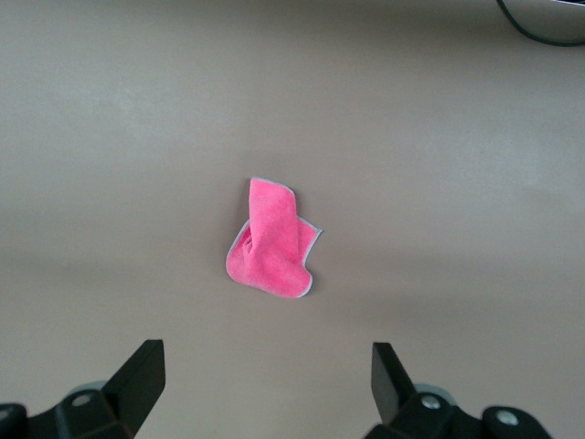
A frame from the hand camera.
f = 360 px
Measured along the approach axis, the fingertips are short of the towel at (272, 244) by 381 mm.
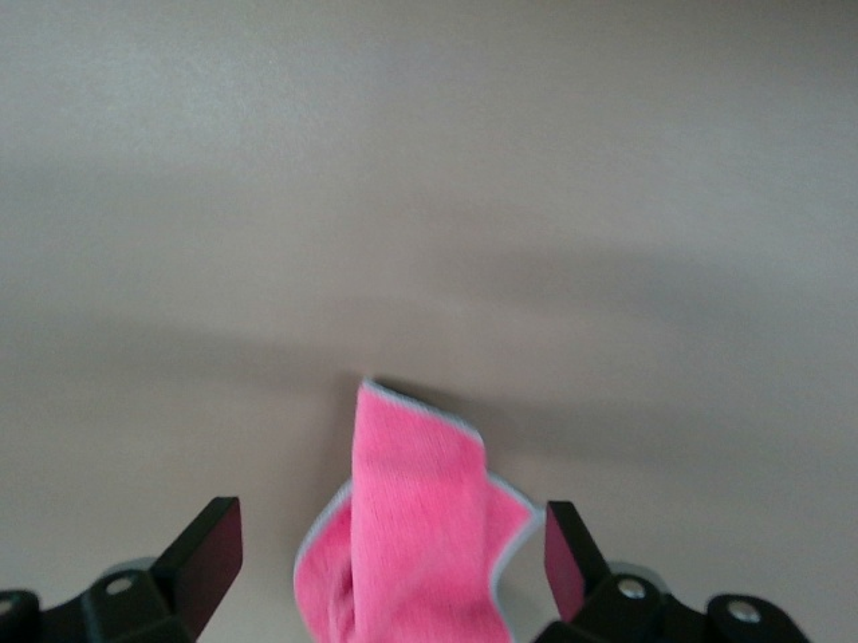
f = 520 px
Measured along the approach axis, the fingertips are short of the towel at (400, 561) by 109 mm.
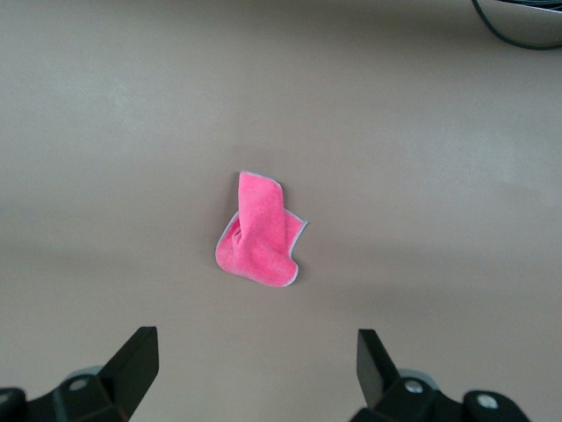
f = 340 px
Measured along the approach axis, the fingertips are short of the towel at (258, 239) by 382 mm.
